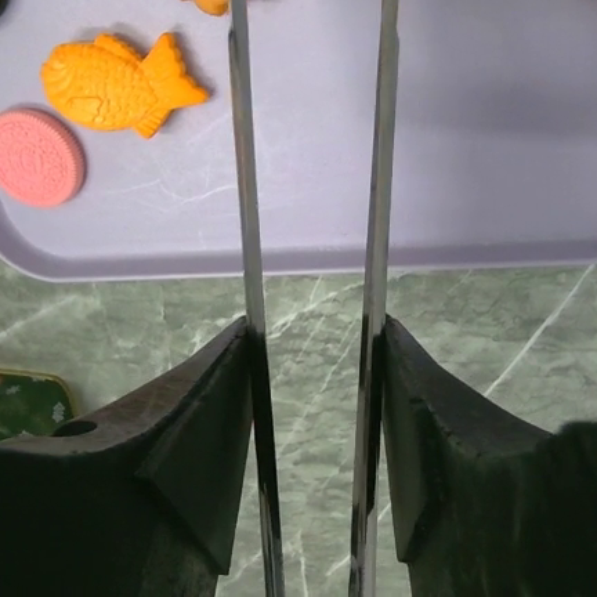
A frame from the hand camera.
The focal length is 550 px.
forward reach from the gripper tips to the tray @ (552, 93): 3.9 inches
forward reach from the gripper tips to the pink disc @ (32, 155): 4.2 inches
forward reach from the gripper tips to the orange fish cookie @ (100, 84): 4.1 inches
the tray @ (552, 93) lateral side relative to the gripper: Right
